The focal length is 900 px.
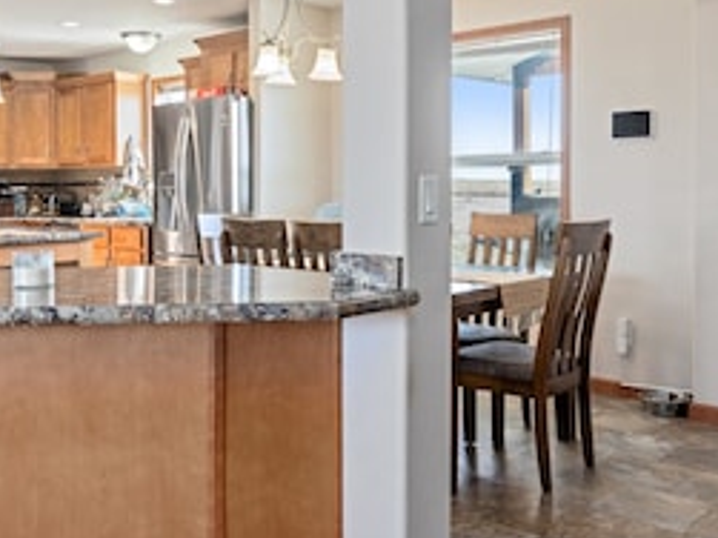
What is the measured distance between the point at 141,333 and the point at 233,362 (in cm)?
22

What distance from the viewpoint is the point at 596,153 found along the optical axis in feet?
15.6

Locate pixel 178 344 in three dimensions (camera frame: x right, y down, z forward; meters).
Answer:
(-0.42, 0.17, 2.06)

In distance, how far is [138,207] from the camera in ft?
23.2

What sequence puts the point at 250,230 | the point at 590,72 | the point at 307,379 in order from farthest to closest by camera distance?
the point at 590,72 > the point at 250,230 > the point at 307,379

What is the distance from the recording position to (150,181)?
6.86 metres

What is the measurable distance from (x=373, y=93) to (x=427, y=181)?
249mm

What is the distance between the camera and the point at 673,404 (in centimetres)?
438

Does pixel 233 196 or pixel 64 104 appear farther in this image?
pixel 64 104

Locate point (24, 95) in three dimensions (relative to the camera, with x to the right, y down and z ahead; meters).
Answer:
(-2.88, -1.50, 7.52)

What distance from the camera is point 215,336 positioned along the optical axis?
81.3 inches

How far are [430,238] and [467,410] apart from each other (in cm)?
173

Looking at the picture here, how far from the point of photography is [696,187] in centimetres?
423

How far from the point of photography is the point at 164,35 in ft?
21.9

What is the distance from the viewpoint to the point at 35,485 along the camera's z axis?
206 cm

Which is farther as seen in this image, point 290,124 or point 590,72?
point 290,124

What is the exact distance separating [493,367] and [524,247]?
1.16m

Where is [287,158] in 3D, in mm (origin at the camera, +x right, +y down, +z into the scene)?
(-470, -729, 5772)

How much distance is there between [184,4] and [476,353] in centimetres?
335

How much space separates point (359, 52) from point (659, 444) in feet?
8.26

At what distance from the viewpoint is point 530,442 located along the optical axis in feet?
12.9

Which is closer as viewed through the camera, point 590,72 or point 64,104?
point 590,72

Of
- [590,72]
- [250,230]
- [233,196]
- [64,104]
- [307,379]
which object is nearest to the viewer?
[307,379]
